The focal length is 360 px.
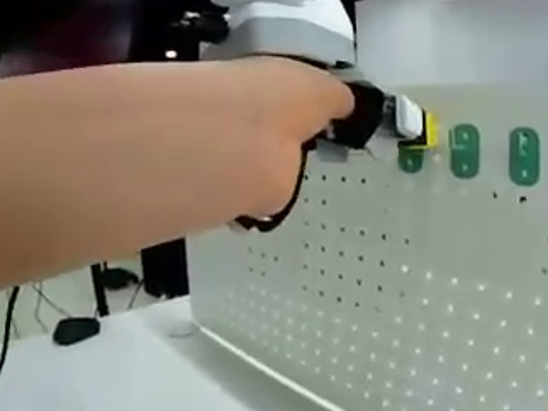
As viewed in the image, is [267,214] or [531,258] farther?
[531,258]

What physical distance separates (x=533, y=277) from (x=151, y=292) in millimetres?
2994

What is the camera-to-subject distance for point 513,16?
77.38 inches

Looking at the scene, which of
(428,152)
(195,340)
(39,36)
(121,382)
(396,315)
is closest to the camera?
(428,152)

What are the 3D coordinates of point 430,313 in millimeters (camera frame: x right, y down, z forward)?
(143, 95, 295)

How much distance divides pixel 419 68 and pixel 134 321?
263.1cm

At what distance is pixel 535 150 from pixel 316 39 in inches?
7.33

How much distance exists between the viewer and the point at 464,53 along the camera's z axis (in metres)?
2.295

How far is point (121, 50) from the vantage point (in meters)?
0.687

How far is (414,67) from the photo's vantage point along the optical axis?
2.493 meters

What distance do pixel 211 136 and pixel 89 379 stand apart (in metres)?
0.500

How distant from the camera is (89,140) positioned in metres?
0.089

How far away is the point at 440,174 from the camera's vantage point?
28.3cm

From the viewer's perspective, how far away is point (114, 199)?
0.317 ft

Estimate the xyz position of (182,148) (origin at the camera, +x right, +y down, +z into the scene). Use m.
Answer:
(-0.028, -0.018, 0.107)

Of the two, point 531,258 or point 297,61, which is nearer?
point 297,61

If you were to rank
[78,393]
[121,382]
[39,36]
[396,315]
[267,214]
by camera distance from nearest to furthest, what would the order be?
[267,214] → [396,315] → [78,393] → [121,382] → [39,36]

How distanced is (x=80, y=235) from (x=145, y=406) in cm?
40.6

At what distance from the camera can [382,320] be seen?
1.098 feet

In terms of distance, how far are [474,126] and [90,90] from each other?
0.271 m

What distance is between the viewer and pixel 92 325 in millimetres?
593

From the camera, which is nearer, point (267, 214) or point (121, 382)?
point (267, 214)

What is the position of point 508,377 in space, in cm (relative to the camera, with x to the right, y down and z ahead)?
(20.3, 14.0, 23.3)
